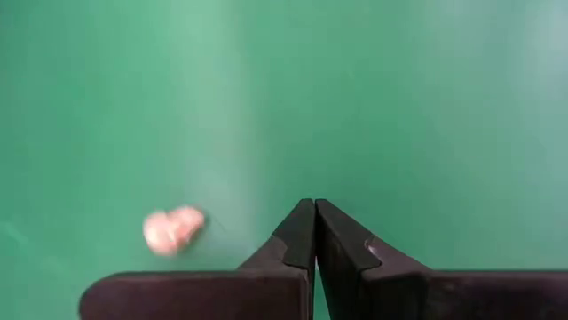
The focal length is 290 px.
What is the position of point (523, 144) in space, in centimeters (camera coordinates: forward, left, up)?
(15.3, -12.7, 1.0)

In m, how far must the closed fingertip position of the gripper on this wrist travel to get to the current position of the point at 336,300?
0.039

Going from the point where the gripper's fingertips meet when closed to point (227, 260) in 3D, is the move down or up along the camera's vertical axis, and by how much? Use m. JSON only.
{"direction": "down", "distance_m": 0.027}

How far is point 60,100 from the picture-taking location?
15.9 centimetres

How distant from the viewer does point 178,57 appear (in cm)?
16.6

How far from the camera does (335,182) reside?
0.147m

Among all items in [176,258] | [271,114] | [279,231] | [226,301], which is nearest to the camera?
[226,301]

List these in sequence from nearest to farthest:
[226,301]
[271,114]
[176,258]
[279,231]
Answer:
[226,301], [279,231], [176,258], [271,114]

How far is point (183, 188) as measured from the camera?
145 millimetres

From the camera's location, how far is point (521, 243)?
0.456 feet

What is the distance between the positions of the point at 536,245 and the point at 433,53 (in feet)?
0.374

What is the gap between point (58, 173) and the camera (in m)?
0.147

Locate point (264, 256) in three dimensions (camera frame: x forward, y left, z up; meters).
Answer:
(0.064, 0.005, -0.021)

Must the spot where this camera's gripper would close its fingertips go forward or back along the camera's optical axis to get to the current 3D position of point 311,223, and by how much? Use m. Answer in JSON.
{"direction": "back", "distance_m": 0.027}

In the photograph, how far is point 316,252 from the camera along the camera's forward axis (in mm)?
91

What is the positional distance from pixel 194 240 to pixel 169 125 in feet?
0.205

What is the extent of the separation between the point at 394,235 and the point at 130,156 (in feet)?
0.460

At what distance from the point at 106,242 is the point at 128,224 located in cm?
1.3

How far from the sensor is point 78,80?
0.531 feet

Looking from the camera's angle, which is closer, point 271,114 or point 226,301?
point 226,301

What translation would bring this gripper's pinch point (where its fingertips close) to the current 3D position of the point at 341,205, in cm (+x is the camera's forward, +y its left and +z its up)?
(3.4, -1.7, -0.2)

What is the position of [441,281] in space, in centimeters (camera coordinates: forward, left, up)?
(3.5, -1.9, -1.4)

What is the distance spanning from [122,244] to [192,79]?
9.3 cm

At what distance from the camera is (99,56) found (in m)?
0.166

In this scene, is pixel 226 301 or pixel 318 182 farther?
pixel 318 182

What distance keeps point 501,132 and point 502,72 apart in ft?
0.126
